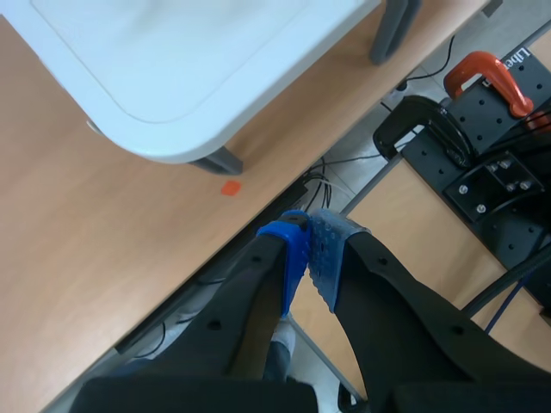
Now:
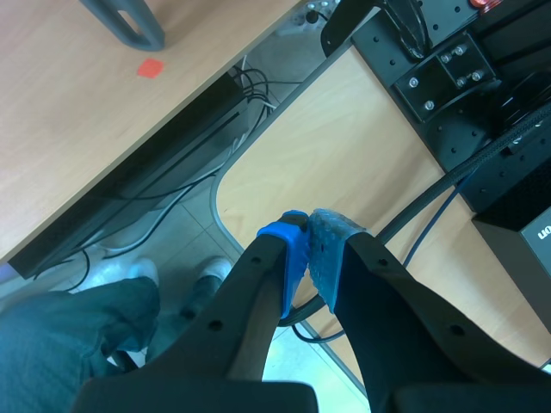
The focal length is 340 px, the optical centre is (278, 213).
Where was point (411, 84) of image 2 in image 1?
[461, 191]
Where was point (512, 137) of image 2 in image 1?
out of view
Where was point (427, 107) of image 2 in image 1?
[479, 210]
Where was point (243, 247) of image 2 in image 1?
[312, 340]
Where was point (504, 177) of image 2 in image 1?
out of view
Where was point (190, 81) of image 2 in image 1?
[263, 196]
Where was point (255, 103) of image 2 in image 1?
[312, 182]
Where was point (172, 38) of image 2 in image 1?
[248, 164]
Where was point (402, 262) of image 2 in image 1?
hidden
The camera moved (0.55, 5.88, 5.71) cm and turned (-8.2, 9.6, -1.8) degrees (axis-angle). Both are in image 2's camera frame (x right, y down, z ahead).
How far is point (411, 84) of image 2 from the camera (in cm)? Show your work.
Same point in image 1: (461, 191)
Lens distortion: small
With the camera's turn undone = (461, 191) rotated by (8.2, -9.6, 1.8) degrees = (397, 149)
Shift in y = 149 - 84 = 65 px
Pixels from centre = 149 - 213 = -64 px
Depth = (focal length × move down - pixels from centre × move ahead) / shift = (340 × 5.88 - (-64) × 5.71) / 65 = (1999.2 - (-365.44)) / 65 = 2364.64 / 65 = 36.4 cm
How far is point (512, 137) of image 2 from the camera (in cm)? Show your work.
Same point in image 1: out of view, so can't triangulate
Depth by eye ≈ 32.8 cm
